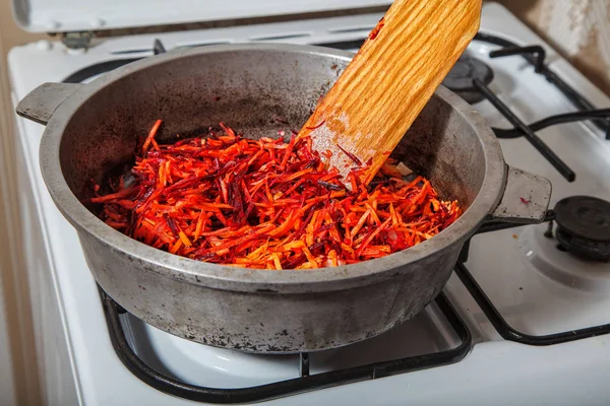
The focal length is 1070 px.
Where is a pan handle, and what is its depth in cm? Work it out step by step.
Location: (46, 100)
Endpoints: (19, 115), (82, 84)
Size in the image = sqrt((82 - 19)^2 + (115 - 84)^2) = 70 px
True size ≈ 4.5 cm
Distance = focal length * true size / size in the image = 1070 * 4.5 / 70 = 68.8 cm
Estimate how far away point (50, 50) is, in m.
0.957
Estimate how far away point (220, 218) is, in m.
0.682
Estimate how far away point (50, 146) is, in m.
0.636
